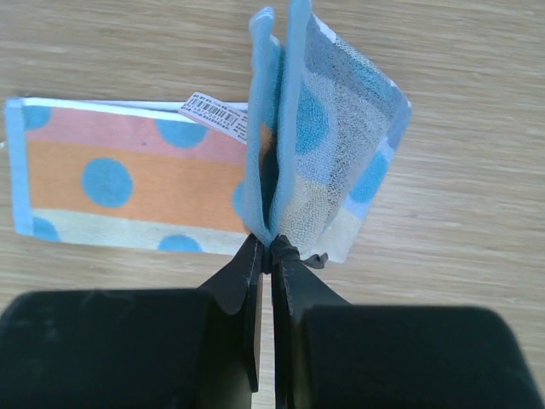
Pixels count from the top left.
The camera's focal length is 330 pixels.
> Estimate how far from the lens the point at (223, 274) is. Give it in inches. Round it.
4 in
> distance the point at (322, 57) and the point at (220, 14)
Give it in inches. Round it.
5 in
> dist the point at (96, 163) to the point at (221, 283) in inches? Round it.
10 in
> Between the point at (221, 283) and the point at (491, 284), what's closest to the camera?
the point at (221, 283)
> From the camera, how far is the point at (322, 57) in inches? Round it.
7 in
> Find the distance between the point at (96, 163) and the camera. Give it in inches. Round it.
12 in
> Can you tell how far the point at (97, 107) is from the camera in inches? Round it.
11 in
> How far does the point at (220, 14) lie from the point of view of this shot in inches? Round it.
10 in
